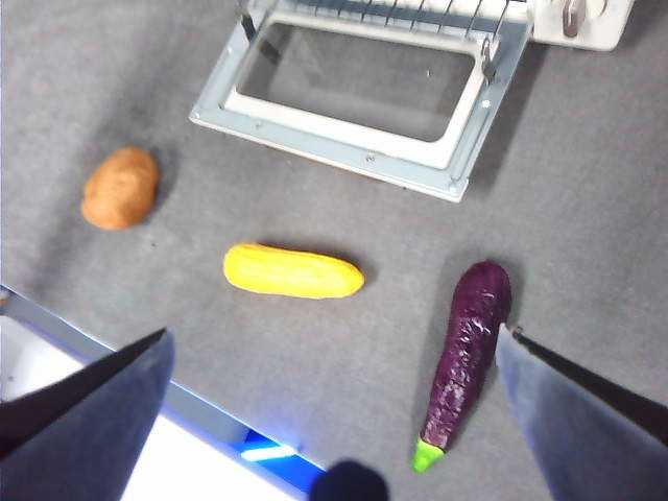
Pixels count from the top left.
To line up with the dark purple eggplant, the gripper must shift right.
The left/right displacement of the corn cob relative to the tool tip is four centimetres to the left.
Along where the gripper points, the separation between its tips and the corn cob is twenty-six centimetres.
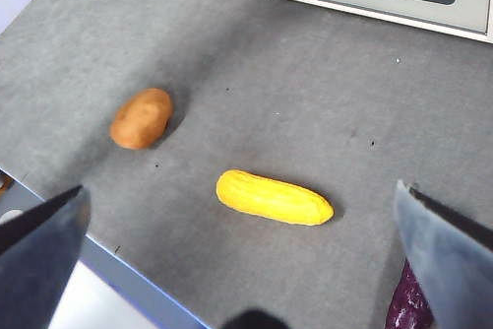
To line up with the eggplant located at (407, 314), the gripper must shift right.
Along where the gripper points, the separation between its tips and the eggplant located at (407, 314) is seventeen centimetres.
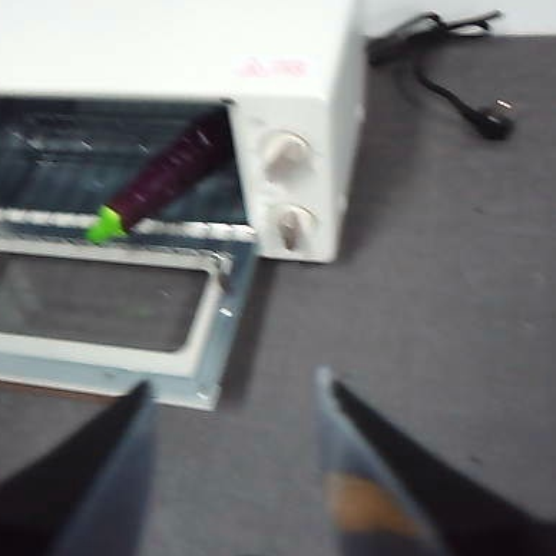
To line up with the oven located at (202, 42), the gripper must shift left.
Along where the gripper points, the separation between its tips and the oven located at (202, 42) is thirty-eight centimetres.
